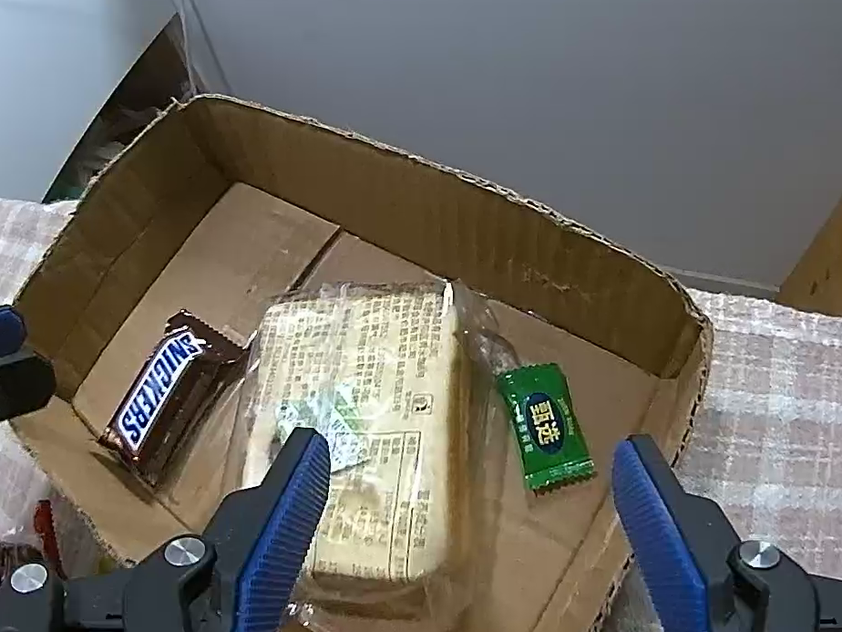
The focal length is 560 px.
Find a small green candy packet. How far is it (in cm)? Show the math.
Position in the image: (536, 390)
Edge pixels: (528, 366), (562, 483)
Size in the image = √((562 − 528)² + (483 − 366)²) = 122 px
Physical size ≈ 4.6 cm
Depth = focal length × physical size / size in the image = 560 × 4.6 / 122 = 21.1 cm
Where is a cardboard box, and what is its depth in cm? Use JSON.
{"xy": [232, 205], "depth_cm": 27.3}
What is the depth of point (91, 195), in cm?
21.4
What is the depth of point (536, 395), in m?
0.205
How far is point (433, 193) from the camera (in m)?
0.205
